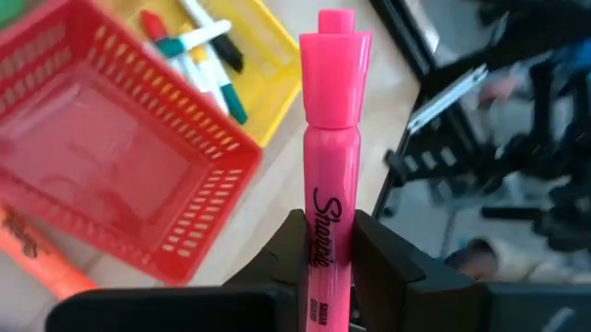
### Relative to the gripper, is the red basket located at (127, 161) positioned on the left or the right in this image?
left

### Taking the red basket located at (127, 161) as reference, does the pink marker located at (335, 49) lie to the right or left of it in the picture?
right

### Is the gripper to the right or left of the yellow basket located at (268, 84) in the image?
right

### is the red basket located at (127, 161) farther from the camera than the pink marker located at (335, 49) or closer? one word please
farther

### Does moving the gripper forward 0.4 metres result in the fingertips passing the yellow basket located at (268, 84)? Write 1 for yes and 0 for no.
1

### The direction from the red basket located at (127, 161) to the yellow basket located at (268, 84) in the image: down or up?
up

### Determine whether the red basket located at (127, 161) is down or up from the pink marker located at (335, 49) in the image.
down

